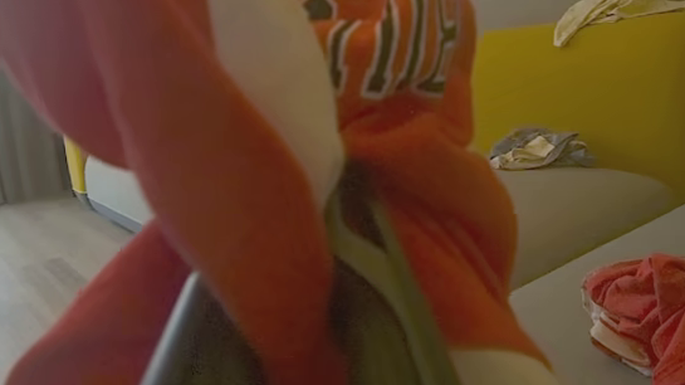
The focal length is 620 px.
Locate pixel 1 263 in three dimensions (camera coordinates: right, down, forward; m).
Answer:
(-1.183, 0.246, 2.146)

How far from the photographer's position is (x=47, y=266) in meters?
2.07

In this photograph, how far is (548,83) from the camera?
1432mm

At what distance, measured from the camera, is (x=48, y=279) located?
1961 mm

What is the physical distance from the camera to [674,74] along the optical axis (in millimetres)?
1234

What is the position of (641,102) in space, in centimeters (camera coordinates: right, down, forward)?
(62.1, -18.7, 128.5)

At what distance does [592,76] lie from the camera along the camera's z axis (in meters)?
1.35

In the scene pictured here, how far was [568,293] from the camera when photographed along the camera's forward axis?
73.4cm

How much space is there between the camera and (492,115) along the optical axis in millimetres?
1561

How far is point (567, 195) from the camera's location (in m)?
1.10

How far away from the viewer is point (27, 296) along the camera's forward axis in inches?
72.39

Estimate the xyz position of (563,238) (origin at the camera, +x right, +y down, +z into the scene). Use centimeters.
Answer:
(34.5, 6.9, 100.3)
